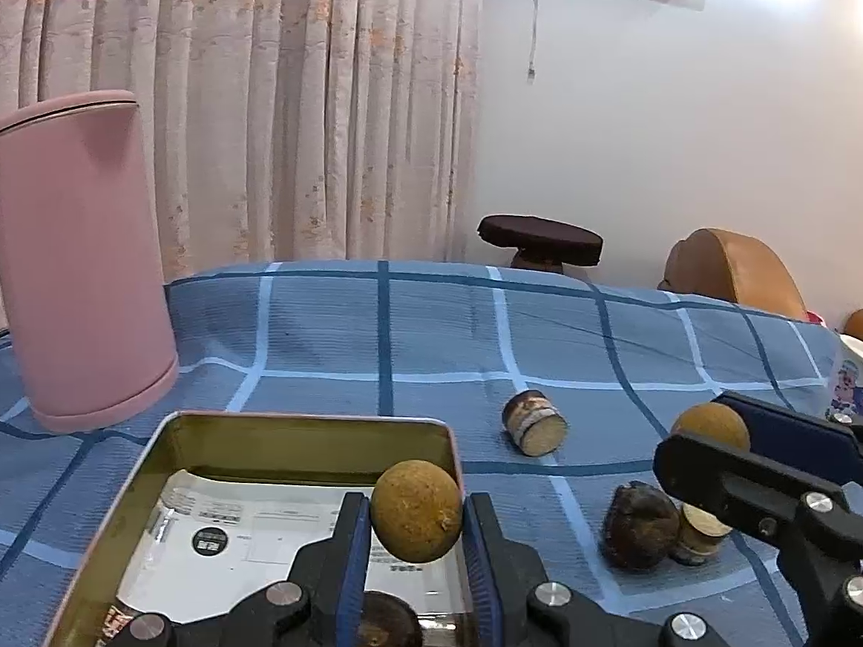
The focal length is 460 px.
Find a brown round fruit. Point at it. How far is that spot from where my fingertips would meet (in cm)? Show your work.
Where the fingertips would meet: pixel (411, 509), depth ≈ 13.1 cm
Brown round fruit: pixel (417, 499), depth ≈ 11.2 cm
Forward = object depth - fingertip depth = 11.2 - 13.1 = -1.9 cm
Right of the fingertips ≈ 0.2 cm
Down from the fingertips ≈ -0.7 cm
Distance = sqrt(forward^2 + right^2 + down^2) = sqrt((-1.9)^2 + 0.2^2 + (-0.7)^2) = 2.0 cm
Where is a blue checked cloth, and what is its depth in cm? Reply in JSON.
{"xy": [442, 342], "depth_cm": 37.9}
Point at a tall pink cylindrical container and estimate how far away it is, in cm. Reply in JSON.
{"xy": [71, 211], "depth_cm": 20.6}
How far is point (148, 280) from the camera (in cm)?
28.3
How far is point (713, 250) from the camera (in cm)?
126.8
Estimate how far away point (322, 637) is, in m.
0.070
